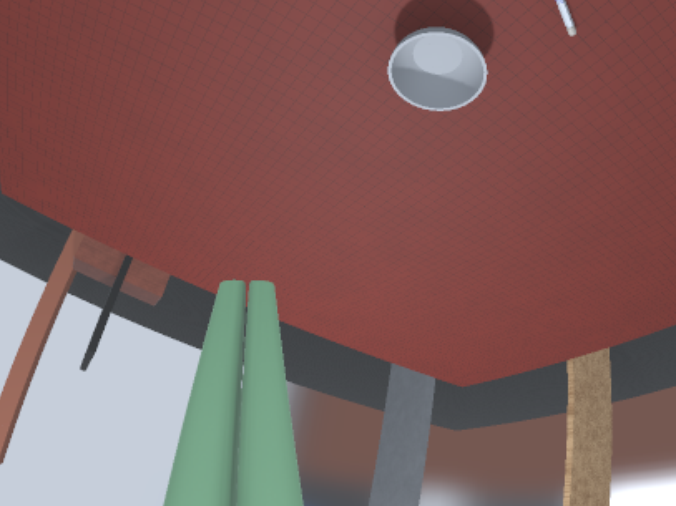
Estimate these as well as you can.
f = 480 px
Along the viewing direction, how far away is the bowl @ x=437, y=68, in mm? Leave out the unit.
415
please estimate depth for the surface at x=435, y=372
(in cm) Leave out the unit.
116.3
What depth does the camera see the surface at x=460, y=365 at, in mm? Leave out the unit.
1096
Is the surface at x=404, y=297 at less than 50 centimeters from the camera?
no
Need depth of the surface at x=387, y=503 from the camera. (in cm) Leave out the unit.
236.2
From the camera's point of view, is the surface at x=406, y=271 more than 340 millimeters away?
yes
